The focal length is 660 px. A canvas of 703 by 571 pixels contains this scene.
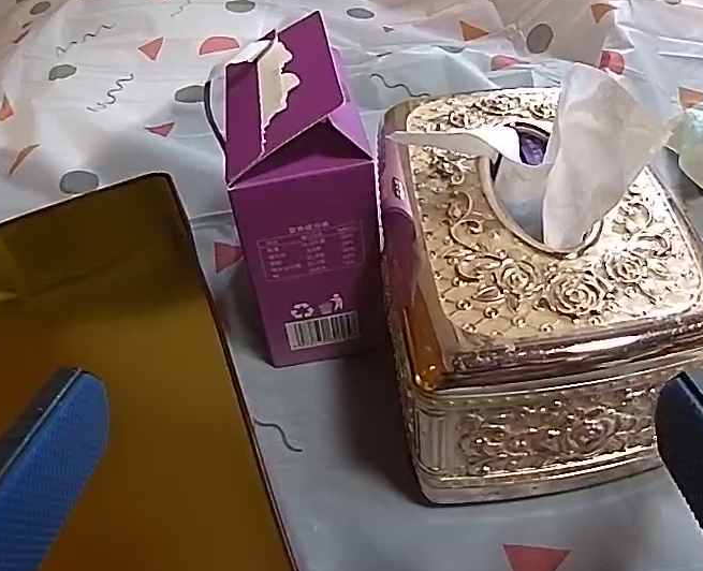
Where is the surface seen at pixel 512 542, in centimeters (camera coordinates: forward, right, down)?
(25.8, 6.5, 11.0)

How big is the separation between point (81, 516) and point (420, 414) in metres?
0.177

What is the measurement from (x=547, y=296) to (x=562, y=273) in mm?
12

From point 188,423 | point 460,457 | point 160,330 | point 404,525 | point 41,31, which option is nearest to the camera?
point 460,457

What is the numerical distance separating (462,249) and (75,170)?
1.158ft

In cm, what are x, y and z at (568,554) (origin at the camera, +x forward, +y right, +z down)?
(24.9, 8.8, 11.5)

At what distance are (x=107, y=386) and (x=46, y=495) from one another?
261 mm

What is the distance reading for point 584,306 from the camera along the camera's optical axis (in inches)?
8.34

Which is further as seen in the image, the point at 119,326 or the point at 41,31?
the point at 41,31

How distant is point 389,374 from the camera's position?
0.326m

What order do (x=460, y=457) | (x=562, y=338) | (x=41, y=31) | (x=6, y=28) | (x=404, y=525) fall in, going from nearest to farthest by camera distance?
(x=562, y=338)
(x=460, y=457)
(x=404, y=525)
(x=41, y=31)
(x=6, y=28)

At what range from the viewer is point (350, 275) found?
0.299 metres

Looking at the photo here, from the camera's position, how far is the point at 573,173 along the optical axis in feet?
0.701

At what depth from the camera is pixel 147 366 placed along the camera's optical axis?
1.139 feet

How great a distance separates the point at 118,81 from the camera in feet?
1.828

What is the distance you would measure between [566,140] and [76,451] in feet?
0.579

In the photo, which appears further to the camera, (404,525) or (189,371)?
(189,371)

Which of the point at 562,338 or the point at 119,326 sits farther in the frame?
the point at 119,326

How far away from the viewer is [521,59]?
525 millimetres

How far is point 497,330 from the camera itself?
21.3cm

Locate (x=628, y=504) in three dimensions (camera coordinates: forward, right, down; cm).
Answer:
(26.0, 11.8, 10.0)

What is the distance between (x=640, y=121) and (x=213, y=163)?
332 millimetres

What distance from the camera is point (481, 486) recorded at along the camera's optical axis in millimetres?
258
